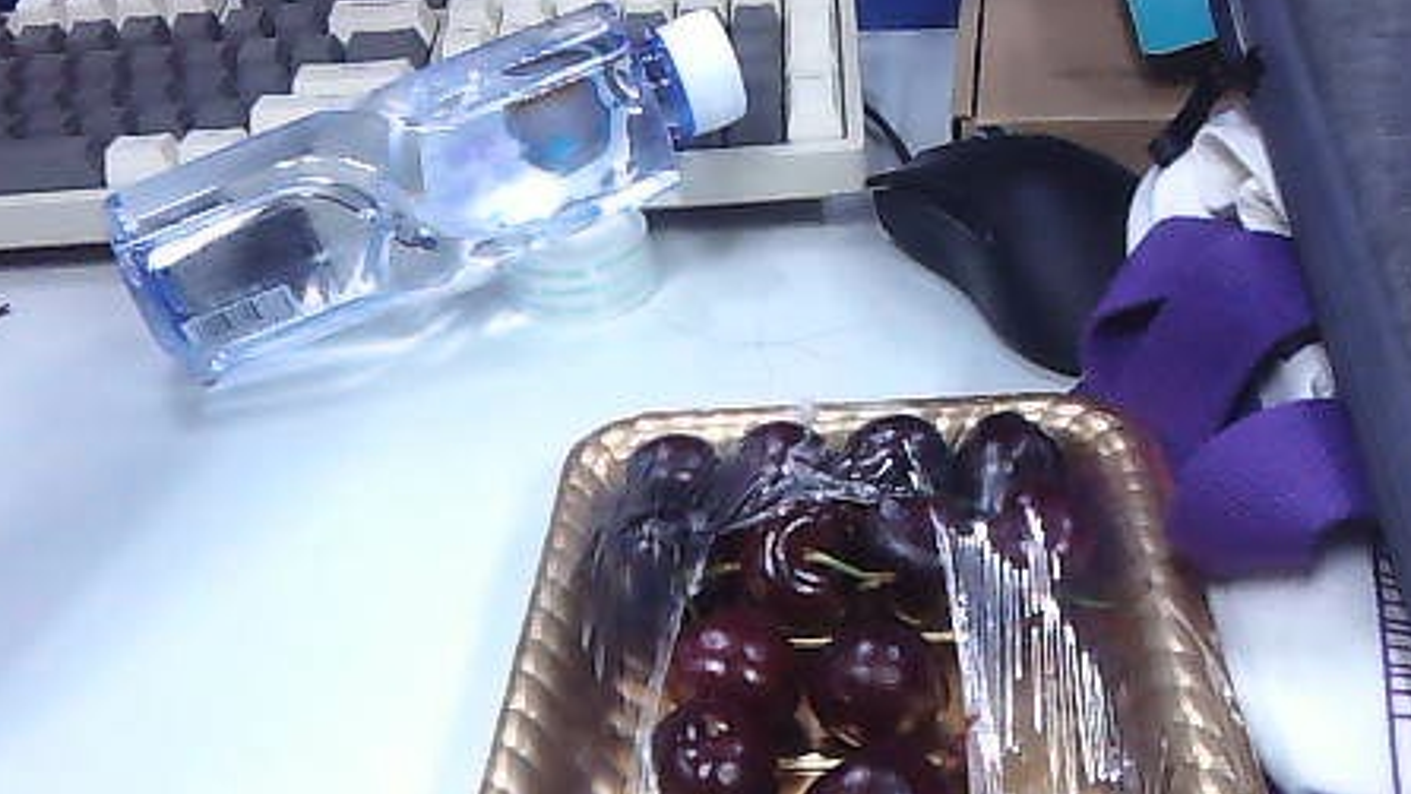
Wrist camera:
Longest side of the bottle at (254, 248) — how long, in inches?
around 7.2 inches
Checking: how far is the bottle at (254, 248) from my camera right now, in inches?
That's 15.9 inches.
Does a 1 inch opening suffice to grasp the bottle at (254, 248) across its width? Yes or no?
no
